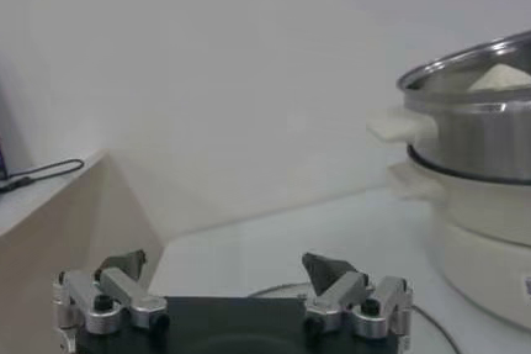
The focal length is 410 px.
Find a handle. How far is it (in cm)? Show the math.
Position in the image: (398, 125)
Opposite edges: (369, 121), (436, 127)
Apparent span = sqrt((436 - 369)^2 + (127 - 121)^2) = 67 px
True span ≈ 6.5 cm
Distance = focal length * true span / apparent span = 410 * 6.5 / 67 = 39.8 cm
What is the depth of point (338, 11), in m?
0.638
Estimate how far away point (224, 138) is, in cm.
71.3
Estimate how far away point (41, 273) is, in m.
0.827
